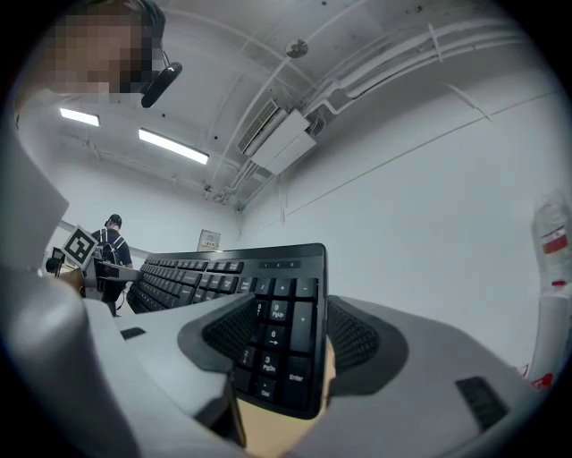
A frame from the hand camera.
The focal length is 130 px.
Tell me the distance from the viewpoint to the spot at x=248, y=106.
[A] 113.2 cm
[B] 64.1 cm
[A] 113.2 cm

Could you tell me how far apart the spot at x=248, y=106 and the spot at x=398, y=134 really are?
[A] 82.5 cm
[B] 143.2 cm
[B] 143.2 cm

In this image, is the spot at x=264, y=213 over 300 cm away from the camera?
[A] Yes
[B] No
[B] No

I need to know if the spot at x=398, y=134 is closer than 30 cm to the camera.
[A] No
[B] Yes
[A] No

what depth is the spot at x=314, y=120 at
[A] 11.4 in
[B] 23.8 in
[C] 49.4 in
[C] 49.4 in

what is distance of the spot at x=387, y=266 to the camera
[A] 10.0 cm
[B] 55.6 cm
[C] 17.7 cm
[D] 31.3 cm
[B] 55.6 cm

